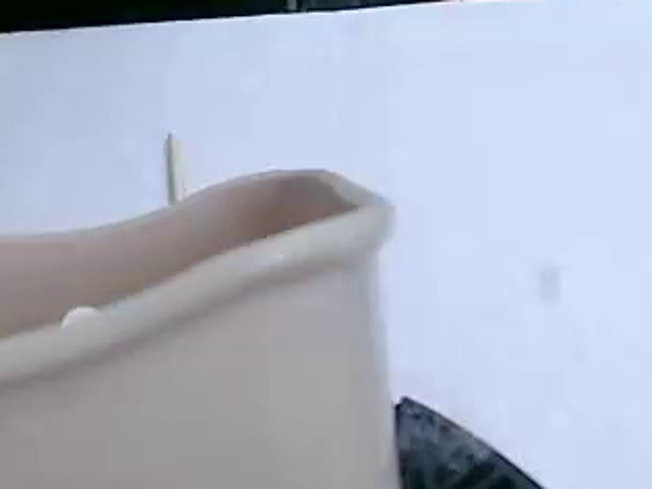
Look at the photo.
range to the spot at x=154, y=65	46.4 centimetres
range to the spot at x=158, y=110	45.2 centimetres
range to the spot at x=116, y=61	46.4 centimetres
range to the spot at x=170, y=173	43.5 centimetres
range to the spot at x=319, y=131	44.8 centimetres
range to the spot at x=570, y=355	39.5 centimetres
